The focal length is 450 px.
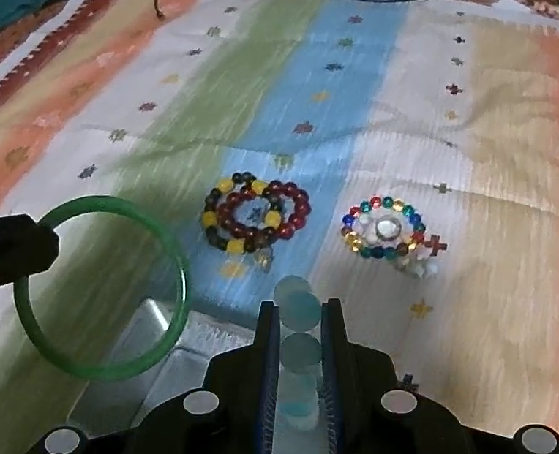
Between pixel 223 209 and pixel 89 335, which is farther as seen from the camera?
pixel 223 209

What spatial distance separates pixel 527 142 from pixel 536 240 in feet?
0.396

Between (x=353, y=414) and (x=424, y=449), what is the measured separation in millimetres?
17

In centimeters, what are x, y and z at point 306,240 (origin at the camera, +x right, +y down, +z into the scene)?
(2.1, 1.1, 34.8)

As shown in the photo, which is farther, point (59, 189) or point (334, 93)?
point (334, 93)

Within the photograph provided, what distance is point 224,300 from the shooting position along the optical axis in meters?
0.322

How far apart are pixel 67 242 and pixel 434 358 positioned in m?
0.308

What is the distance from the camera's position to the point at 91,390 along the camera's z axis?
27.6 cm

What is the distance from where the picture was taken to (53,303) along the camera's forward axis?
32.3cm

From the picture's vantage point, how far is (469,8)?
585 mm

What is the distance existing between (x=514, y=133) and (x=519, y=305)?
194mm

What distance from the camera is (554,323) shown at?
0.892 feet

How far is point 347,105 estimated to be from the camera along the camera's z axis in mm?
450

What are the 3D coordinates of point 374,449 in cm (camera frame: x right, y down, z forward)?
(1.6, 4.0, 7.2)

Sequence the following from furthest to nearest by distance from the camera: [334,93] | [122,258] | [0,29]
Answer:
[0,29] > [334,93] > [122,258]

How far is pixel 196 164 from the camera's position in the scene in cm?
41.4

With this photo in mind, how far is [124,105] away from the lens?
0.494m

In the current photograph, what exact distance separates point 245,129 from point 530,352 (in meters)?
0.330

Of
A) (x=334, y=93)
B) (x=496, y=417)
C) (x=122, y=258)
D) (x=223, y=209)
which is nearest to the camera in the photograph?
(x=496, y=417)

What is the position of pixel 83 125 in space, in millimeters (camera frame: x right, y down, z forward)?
(-228, -115, 477)

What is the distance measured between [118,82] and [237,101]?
0.571ft

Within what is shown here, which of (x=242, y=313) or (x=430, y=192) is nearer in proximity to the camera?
(x=242, y=313)

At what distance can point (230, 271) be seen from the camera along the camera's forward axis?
338mm
